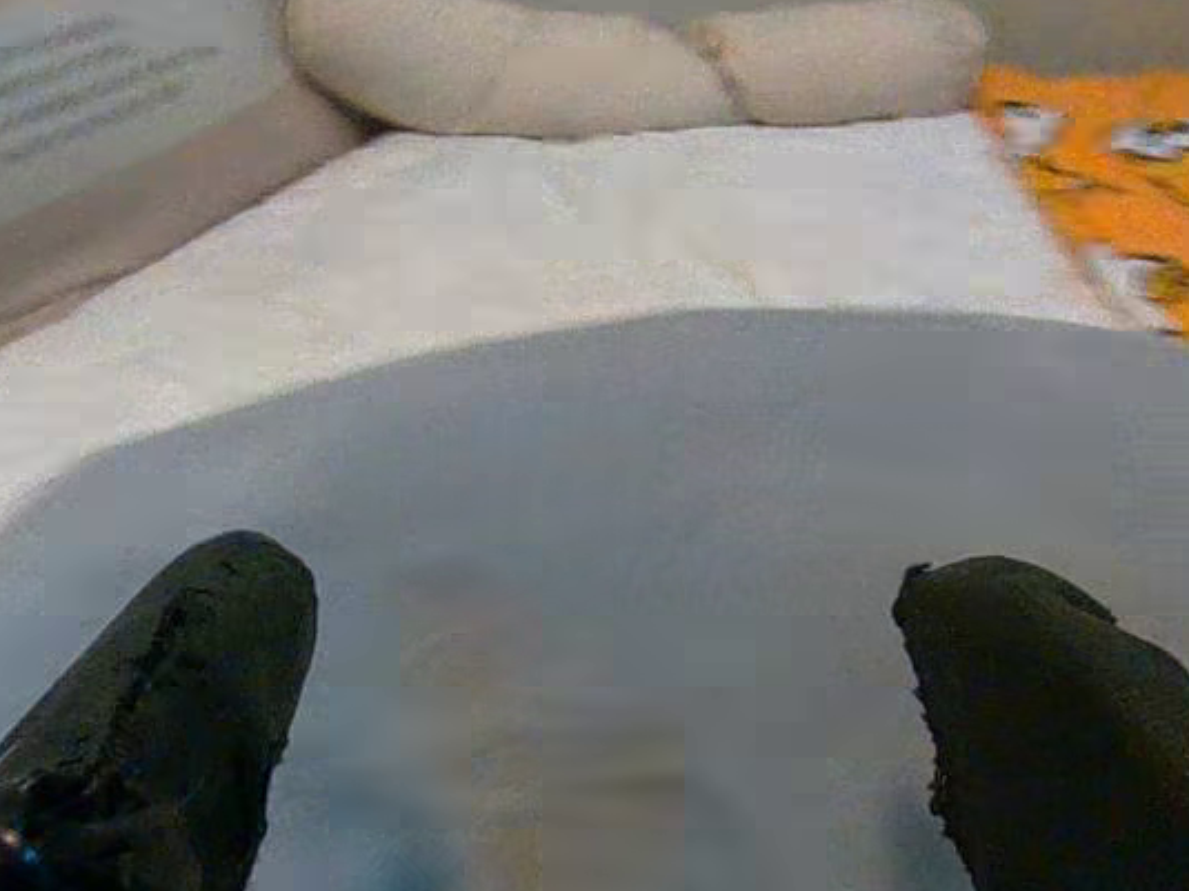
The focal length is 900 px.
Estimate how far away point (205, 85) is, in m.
0.835
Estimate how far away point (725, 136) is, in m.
0.903
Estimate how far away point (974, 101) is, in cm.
89.9
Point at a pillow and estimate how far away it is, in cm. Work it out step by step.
Position in the image: (876, 58)
Edge pixels: (722, 72), (983, 49)
Size in the image = √((983 − 722)² + (72 − 49)²) = 262 px
True size ≈ 26.1 cm
Depth = focal length × true size / size in the image = 900 × 26.1 / 262 = 89.7 cm
